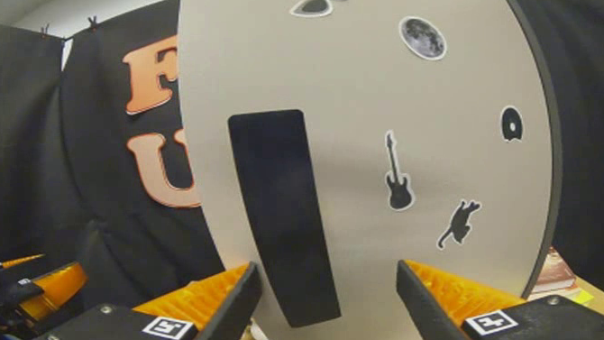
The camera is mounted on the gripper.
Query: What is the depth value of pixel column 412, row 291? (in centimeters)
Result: 11.9 centimeters
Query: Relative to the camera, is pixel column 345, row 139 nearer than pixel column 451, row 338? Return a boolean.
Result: false
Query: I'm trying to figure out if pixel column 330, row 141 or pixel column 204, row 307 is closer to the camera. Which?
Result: pixel column 204, row 307
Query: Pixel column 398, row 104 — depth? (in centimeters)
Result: 15.8 centimeters
